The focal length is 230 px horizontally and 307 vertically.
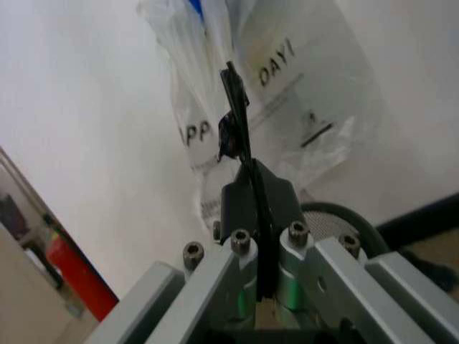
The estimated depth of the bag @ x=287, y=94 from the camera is 41.4 cm.
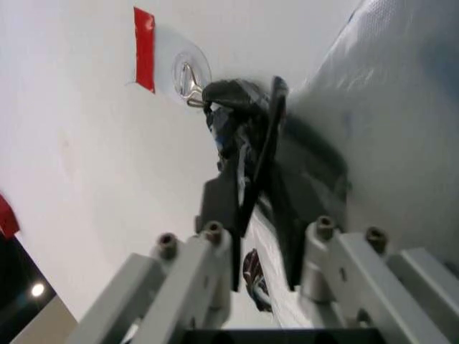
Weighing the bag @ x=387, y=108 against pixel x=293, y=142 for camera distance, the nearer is the bag @ x=387, y=108.
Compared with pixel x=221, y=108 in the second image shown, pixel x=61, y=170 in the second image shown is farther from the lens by 24.9 cm.
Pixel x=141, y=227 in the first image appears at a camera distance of 67.1 cm.
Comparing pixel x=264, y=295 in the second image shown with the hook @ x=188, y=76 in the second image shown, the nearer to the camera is the hook @ x=188, y=76 in the second image shown.
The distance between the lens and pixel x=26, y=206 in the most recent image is 63.5 cm.
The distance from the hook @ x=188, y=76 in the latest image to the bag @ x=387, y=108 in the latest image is 13.5 cm.
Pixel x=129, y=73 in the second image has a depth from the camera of 22.7 cm.
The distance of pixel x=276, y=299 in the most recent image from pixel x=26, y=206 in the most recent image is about 74.5 cm.
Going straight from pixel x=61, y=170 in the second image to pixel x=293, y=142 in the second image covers 42.4 cm.
